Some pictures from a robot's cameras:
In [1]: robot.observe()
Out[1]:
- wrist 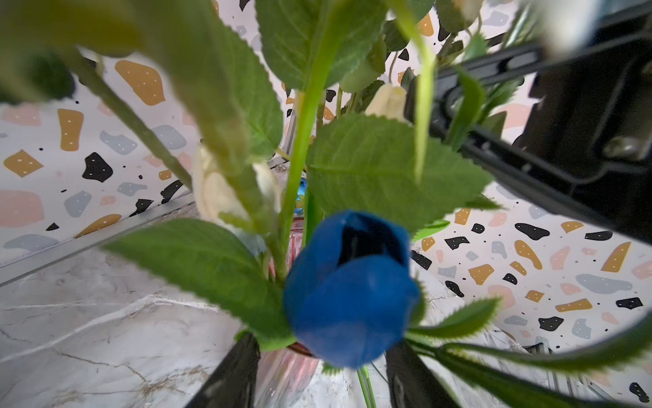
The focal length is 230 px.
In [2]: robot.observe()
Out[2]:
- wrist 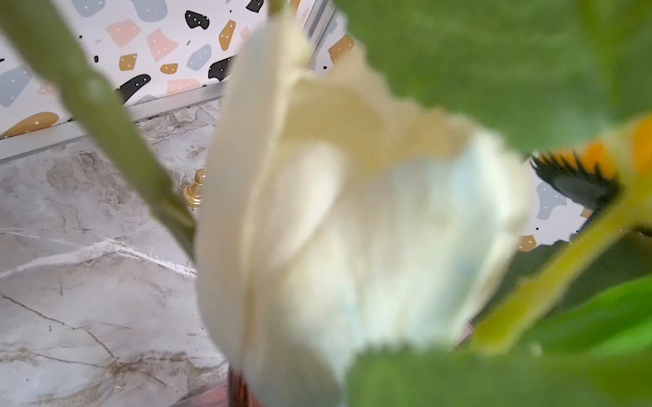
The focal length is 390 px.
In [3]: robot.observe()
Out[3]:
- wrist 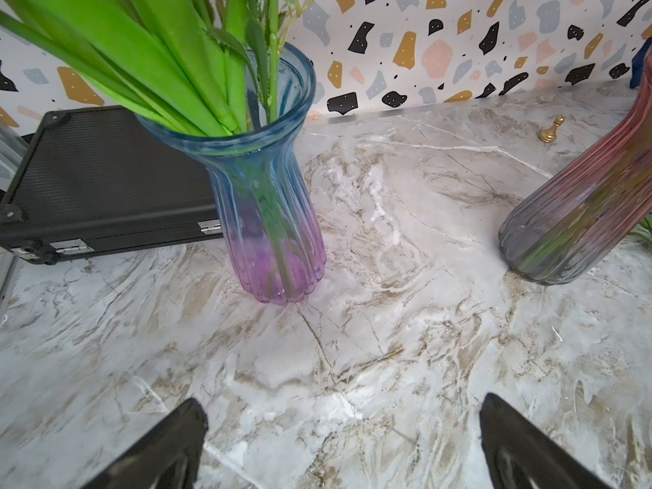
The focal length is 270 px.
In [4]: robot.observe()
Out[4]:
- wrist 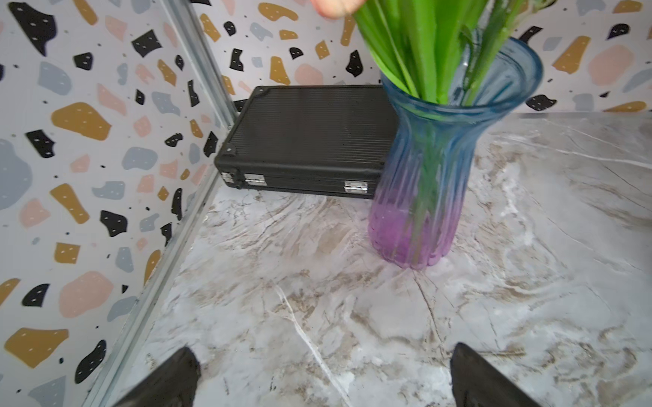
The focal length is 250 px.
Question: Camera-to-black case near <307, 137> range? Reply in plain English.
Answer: The z-distance from the camera to the black case near <307, 137> is 394 millimeters.

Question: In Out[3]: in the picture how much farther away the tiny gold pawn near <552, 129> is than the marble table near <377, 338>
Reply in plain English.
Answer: How much farther the tiny gold pawn near <552, 129> is than the marble table near <377, 338> from the camera: 149 millimeters.

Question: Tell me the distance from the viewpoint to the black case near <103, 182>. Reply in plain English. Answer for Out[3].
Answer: The camera is separated from the black case near <103, 182> by 338 millimeters.

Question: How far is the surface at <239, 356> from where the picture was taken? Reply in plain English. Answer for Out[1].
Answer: The surface at <239, 356> sits 78 millimeters from the camera.

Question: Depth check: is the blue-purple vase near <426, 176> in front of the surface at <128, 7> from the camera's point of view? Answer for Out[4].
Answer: yes

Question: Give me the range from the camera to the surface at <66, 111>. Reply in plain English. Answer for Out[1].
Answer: In camera coordinates, the surface at <66, 111> has a depth of 259 millimeters.

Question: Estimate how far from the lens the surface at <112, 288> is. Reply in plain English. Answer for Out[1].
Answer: The depth of the surface at <112, 288> is 294 millimeters.

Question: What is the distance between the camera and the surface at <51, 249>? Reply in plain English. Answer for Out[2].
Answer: Measured from the camera, the surface at <51, 249> is 282 millimeters away.

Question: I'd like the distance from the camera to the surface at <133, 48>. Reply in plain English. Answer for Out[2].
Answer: The distance from the camera to the surface at <133, 48> is 400 millimeters.

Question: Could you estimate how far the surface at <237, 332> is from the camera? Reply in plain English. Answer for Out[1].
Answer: The camera sees the surface at <237, 332> at a depth of 310 millimeters.

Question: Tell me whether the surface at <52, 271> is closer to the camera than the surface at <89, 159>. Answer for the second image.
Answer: yes

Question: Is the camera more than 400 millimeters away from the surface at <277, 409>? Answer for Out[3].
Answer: no

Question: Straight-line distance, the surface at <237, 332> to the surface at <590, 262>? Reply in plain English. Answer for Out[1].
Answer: The surface at <590, 262> lies at a distance from the surface at <237, 332> of about 575 millimeters.

